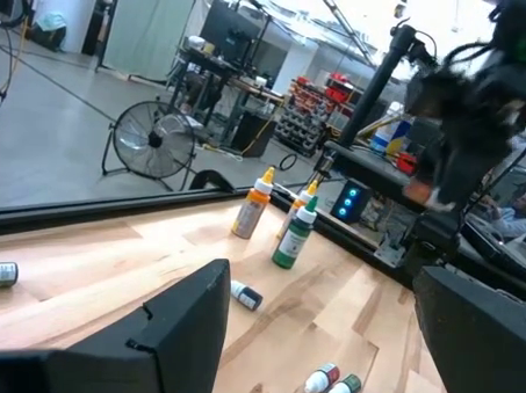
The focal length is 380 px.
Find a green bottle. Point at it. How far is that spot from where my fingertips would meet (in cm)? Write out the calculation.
Where the fingertips would meet: pixel (327, 278), depth ≈ 11.0 cm
Green bottle: pixel (292, 237), depth ≈ 57.3 cm
Ahead = object depth − fingertip depth = 57.3 − 11.0 = 46.3 cm
Right of the fingertips ≈ -1.1 cm
Down from the fingertips ≈ 1.8 cm
Distance = √(ahead² + right² + down²) = √(46.3² + (-1.1)² + 1.8²) = 46.3 cm
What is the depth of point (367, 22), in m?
4.375
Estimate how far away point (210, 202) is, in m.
0.701
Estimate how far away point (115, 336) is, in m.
0.061
